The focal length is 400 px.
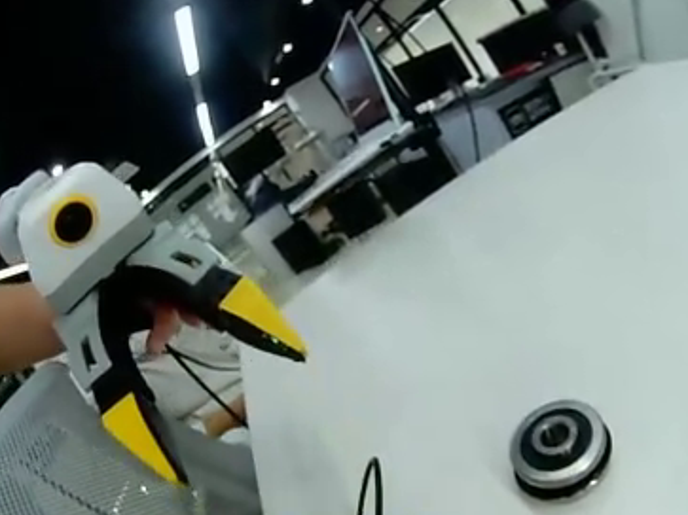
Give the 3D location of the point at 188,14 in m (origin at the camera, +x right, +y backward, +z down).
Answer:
(-1.005, -2.098, -1.597)

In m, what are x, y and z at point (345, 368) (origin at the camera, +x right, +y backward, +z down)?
(0.001, -0.314, 0.089)

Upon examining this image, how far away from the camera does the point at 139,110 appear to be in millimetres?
3159

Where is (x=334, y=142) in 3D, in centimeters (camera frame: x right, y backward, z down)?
(-11.1, -407.9, -120.2)

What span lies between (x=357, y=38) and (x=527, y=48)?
85.20 inches

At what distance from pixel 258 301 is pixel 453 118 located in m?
1.876

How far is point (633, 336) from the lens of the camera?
16.8 centimetres

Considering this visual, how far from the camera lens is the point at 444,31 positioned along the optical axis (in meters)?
3.225

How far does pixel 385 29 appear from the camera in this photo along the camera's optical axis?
3.651 m

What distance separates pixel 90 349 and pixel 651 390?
279 millimetres

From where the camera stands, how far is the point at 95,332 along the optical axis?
7.12 inches

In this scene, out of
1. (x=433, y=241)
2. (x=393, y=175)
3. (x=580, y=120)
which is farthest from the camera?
(x=393, y=175)

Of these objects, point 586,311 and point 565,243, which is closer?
point 586,311

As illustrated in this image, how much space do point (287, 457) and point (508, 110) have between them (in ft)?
6.248

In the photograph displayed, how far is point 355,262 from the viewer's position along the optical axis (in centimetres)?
54.4

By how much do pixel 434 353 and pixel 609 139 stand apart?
0.394 m

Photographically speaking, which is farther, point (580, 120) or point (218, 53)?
point (218, 53)

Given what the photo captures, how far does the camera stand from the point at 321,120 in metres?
4.135

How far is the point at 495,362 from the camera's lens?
0.719 ft

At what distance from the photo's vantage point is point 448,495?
0.157 meters

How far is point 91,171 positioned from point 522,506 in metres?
0.261

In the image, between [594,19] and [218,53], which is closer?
[594,19]

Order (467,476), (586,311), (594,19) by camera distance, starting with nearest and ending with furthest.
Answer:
1. (467,476)
2. (586,311)
3. (594,19)
